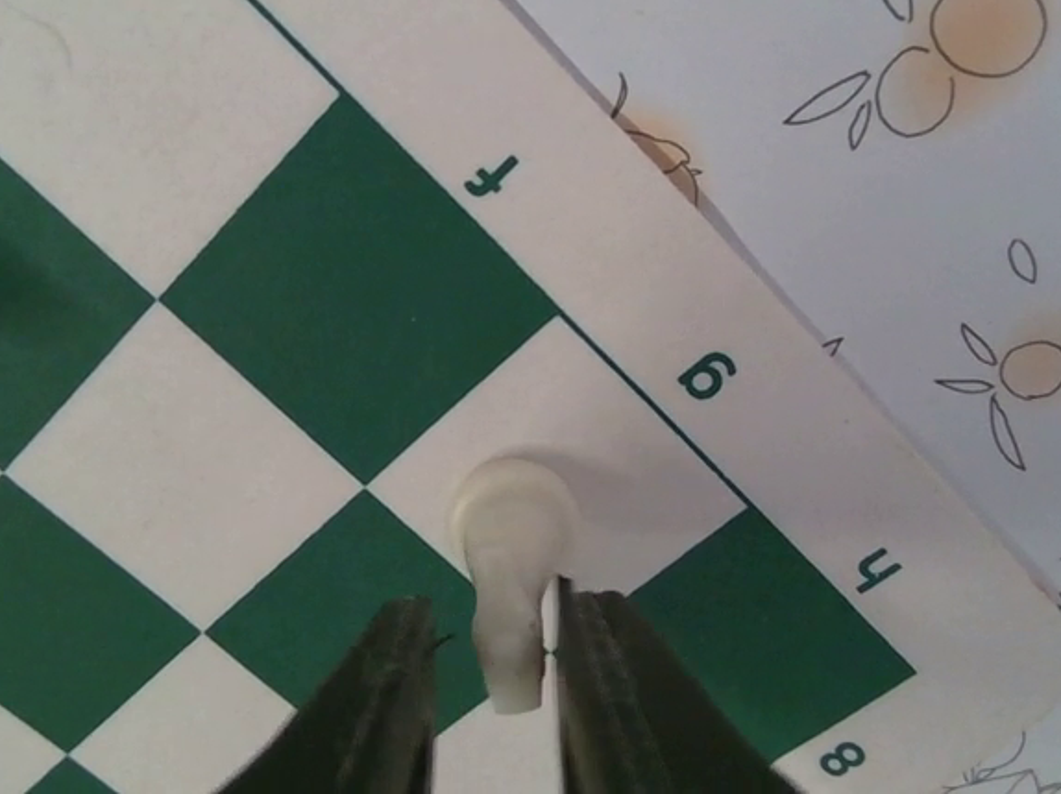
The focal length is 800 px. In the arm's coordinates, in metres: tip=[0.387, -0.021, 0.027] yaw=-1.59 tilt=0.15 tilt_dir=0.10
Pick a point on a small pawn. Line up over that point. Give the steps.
Small pawn: pixel (516, 512)
Going straight down, the gripper lands at: (511, 639)
Offset right in the picture ≈ 0.001 m
Offset up in the picture ≈ 0.010 m
Picture right, in the arm's axes = (cos(yaw), sin(yaw)) = (cos(-1.59), sin(-1.59)) = (-0.019, -1.000)
Picture up, in the arm's axes = (-sin(yaw), cos(yaw)) = (1.000, -0.019)
Move = offset right × picture right + offset up × picture up = 0.001 × (-0.019, -1.000) + 0.010 × (1.000, -0.019) = (0.010, -0.001) m
New position = tip + move = (0.387, -0.021) + (0.010, -0.001) = (0.397, -0.022) m
Length of the move = √(0.010² + (-0.001)²) = 0.010 m
Already lined up (within 0.02 m)? 0.010 < 0.02, so yes
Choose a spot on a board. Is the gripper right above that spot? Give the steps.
Board: pixel (331, 266)
Going straight down, the gripper lands at: (511, 639)
Offset right in the picture ≈ -0.022 m
Offset up in the picture ≈ 0.043 m
Picture right, in the arm's axes = (cos(yaw), sin(yaw)) = (cos(-1.59), sin(-1.59)) = (-0.019, -1.000)
Picture up, in the arm's axes = (-sin(yaw), cos(yaw)) = (1.000, -0.019)
Move = offset right × picture right + offset up × picture up = -0.022 × (-0.019, -1.000) + 0.043 × (1.000, -0.019) = (0.043, 0.021) m
New position = tip + move = (0.387, -0.021) + (0.043, 0.021) = (0.430, 0.000) m
Length of the move = √(0.043² + 0.021²) = 0.048 m
Lined up (within 0.02 m)? 0.048 ≥ 0.02, so no
